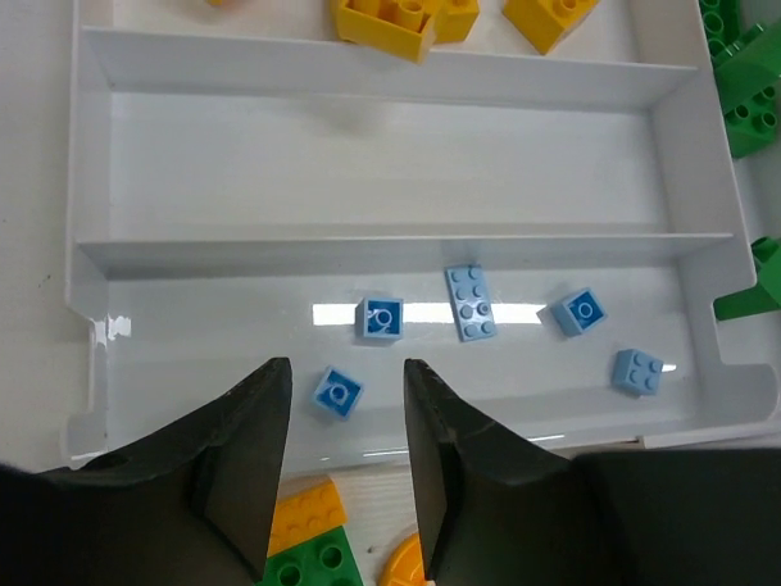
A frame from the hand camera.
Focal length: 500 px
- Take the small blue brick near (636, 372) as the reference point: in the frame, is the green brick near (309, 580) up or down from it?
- down
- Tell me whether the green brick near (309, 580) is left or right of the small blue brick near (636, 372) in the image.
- left
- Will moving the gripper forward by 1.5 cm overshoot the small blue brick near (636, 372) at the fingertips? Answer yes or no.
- no
